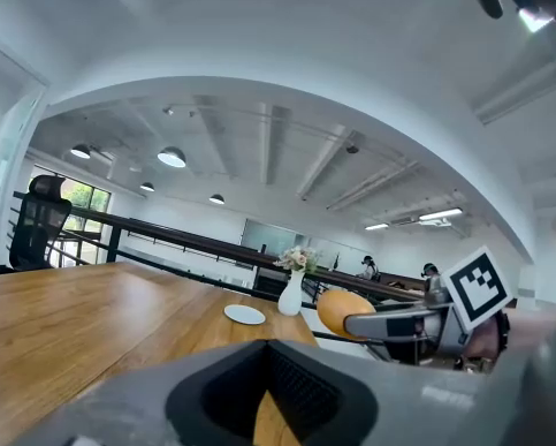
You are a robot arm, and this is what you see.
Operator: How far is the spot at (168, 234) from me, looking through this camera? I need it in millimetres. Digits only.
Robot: 926
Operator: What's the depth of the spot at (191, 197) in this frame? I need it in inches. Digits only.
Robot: 234.8
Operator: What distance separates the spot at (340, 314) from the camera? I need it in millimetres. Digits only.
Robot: 201
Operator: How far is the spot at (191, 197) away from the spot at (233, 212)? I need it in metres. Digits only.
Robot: 1.677
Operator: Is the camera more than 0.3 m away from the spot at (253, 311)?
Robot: Yes
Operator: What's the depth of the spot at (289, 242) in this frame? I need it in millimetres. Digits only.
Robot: 6363
